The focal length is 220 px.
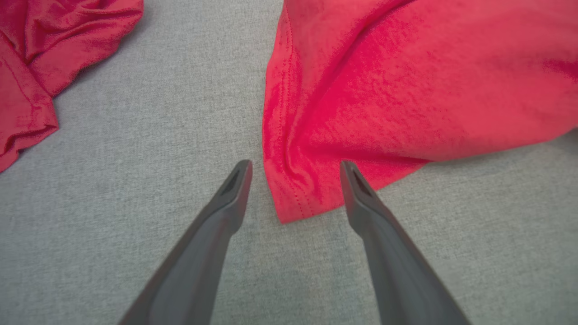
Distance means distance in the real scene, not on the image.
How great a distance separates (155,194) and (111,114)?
0.074 m

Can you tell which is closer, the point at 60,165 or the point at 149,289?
the point at 149,289

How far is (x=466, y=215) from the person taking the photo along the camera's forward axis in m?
0.126

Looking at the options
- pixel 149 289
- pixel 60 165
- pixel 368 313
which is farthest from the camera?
pixel 60 165

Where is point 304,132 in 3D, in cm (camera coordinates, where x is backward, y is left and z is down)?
(-13.4, -1.0, -1.4)

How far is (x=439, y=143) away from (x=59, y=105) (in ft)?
0.863

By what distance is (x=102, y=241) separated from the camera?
0.126 meters

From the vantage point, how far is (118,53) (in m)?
0.179

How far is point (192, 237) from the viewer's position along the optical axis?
67 millimetres

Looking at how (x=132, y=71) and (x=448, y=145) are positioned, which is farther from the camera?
(x=132, y=71)

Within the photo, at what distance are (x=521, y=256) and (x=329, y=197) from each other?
115 millimetres

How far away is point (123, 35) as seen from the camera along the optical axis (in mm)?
176

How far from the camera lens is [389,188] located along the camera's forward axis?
0.434 ft

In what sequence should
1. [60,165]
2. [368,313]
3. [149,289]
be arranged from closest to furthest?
[149,289], [368,313], [60,165]

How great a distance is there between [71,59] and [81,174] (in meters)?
0.094

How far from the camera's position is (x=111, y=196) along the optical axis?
135 mm

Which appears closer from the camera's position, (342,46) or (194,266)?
(194,266)

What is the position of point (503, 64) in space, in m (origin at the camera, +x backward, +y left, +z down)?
(-0.111, -0.114, -0.048)

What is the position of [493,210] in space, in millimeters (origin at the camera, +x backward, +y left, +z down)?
(-127, -122, 32)

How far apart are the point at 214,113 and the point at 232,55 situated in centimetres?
5.4

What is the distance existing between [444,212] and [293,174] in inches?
3.59

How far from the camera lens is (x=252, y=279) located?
119 mm

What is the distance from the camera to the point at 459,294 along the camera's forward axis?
11.2cm
